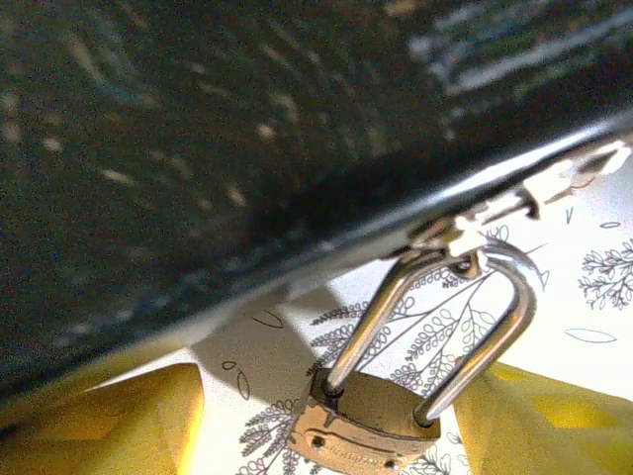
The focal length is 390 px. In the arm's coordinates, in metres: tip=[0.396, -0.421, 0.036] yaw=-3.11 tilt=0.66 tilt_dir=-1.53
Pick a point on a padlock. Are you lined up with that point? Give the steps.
Padlock: pixel (370, 426)
Where the gripper would land if it went straight down: (327, 379)
Gap right in the picture: about 0.009 m
Gap up in the picture: about -0.008 m
Picture right, in the arm's axes = (cos(yaw), sin(yaw)) = (cos(-3.11), sin(-3.11)) = (-1.000, -0.032)
Picture up, in the arm's axes = (-sin(yaw), cos(yaw)) = (0.032, -1.000)
Move = gap right * picture right + gap up * picture up = 0.009 * (-1.000, -0.032) + (-0.008) * (0.032, -1.000) = (-0.009, 0.008) m
New position = tip + move = (0.396, -0.421) + (-0.009, 0.008) = (0.387, -0.413) m
Length of the move = sqrt((-0.009)^2 + 0.008^2) = 0.012 m
Lined up (within 0.02 m)? 0.012 < 0.02, so yes
